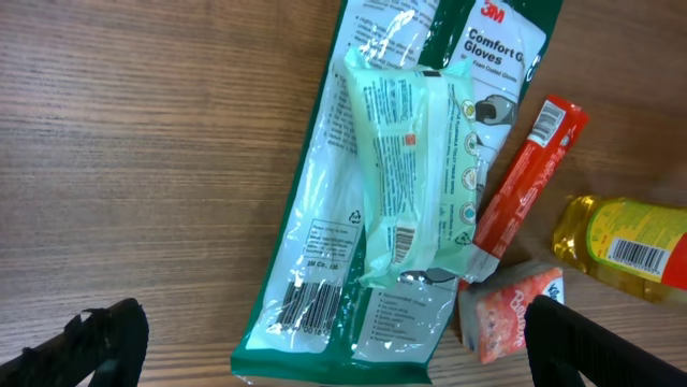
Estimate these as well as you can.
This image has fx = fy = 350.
Can you see a bottle? yes
